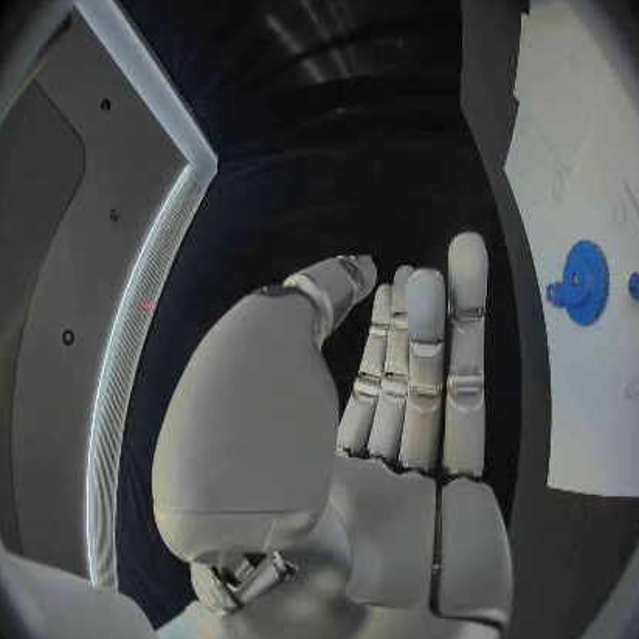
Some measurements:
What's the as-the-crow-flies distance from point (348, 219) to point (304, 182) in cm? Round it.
About 35 centimetres

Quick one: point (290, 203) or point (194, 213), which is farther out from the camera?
Point (194, 213)

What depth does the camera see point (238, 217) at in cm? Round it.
About 113 centimetres

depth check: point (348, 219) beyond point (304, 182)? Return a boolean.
False

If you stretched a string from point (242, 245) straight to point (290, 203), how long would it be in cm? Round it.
About 30 centimetres

